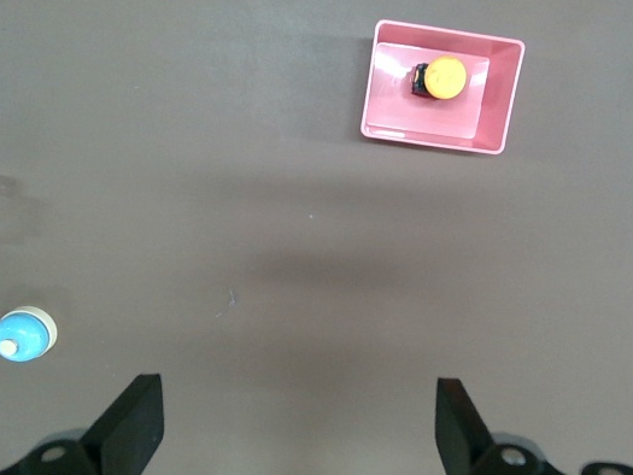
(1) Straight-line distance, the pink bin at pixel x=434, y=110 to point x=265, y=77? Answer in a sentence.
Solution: Going straight from the pink bin at pixel x=434, y=110 to point x=265, y=77 covers 19.1 centimetres.
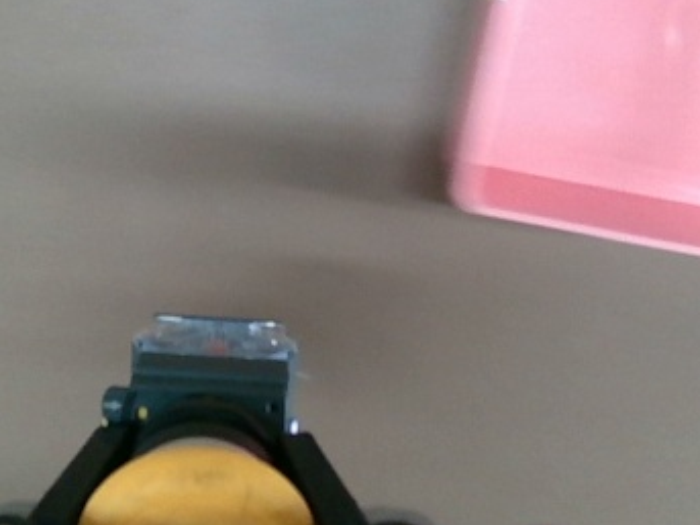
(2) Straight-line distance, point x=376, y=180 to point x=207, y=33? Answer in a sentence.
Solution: Going straight from point x=376, y=180 to point x=207, y=33 covers 9.8 centimetres.
